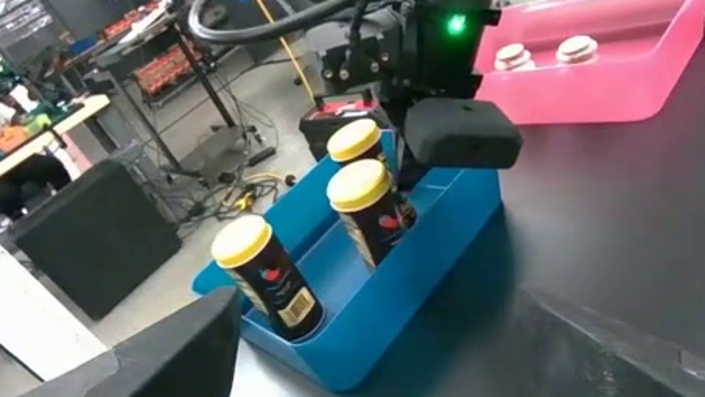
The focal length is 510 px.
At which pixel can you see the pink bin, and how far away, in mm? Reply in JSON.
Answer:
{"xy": [640, 19], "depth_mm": 581}

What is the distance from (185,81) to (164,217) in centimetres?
259.1

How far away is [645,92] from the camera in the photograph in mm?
460

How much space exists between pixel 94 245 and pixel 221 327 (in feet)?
8.837

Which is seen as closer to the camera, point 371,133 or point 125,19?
point 371,133

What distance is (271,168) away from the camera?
3174 millimetres

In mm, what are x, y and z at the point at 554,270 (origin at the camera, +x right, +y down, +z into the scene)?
(150, 53, 379)

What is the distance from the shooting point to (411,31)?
0.321 meters

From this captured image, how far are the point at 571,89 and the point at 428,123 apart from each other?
10.55 inches

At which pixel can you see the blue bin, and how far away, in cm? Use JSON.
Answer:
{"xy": [430, 270], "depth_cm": 40.3}

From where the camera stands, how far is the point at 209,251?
2.629 metres

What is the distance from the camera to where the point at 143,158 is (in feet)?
9.906

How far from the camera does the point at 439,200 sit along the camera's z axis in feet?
1.294

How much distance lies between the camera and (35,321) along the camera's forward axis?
122.5 cm

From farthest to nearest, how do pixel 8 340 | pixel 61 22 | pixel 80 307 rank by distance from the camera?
pixel 61 22
pixel 80 307
pixel 8 340

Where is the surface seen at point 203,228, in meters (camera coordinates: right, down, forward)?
(-0.870, 0.173, 2.897)

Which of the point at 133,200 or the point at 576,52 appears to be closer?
the point at 576,52

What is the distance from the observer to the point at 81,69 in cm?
289.3

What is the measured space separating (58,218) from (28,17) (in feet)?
5.682
